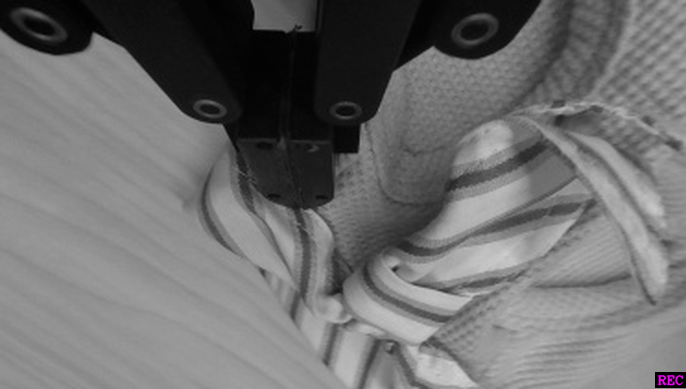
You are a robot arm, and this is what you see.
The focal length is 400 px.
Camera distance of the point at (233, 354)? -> approximately 14.4 centimetres
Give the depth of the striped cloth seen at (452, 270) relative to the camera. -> approximately 8.9 centimetres
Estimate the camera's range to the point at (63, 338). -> approximately 14.1 centimetres
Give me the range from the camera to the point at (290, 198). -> approximately 9.3 centimetres
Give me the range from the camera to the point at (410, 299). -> approximately 9.0 centimetres
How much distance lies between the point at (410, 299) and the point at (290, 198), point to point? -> approximately 3.6 centimetres
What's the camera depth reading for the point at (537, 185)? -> approximately 8.4 centimetres
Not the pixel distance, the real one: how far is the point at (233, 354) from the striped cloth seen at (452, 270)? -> approximately 9.4 centimetres
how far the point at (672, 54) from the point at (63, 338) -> approximately 19.2 centimetres
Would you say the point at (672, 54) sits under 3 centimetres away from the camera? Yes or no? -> no
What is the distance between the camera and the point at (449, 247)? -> approximately 8.6 centimetres
